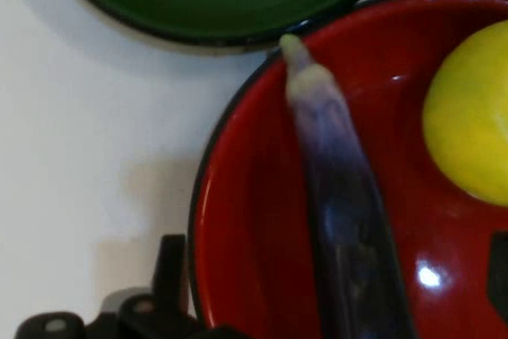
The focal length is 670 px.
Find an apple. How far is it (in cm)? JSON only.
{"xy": [500, 124], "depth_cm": 28.5}
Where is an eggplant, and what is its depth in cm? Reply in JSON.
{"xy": [344, 204], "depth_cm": 30.5}
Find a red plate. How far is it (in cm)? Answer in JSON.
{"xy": [243, 237], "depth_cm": 34.0}
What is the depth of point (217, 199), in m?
0.33
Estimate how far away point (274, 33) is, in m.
0.34
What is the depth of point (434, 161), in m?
0.32
